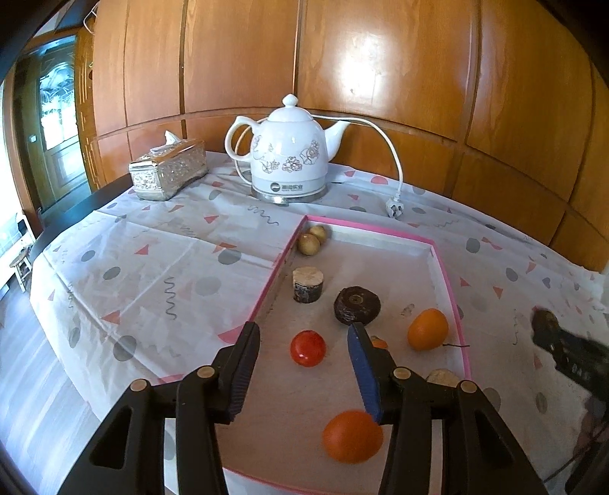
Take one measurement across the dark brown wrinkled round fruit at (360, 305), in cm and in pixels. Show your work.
True span ≈ 4.5 cm
Edge pixels: (333, 306), (381, 305)
Apparent span = √((381 − 333)² + (306 − 305)²) = 48 px
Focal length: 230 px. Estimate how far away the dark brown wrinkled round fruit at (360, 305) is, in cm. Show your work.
Distance from the camera = focal length × true span ÷ apparent span = 230 × 4.5 ÷ 48 = 21.6 cm
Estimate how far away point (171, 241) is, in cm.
31.2
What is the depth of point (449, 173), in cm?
42.1
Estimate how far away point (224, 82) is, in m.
0.454
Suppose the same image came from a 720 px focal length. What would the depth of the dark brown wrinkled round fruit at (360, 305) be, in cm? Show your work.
Distance from the camera = focal length × true span ÷ apparent span = 720 × 4.5 ÷ 48 = 67.5 cm
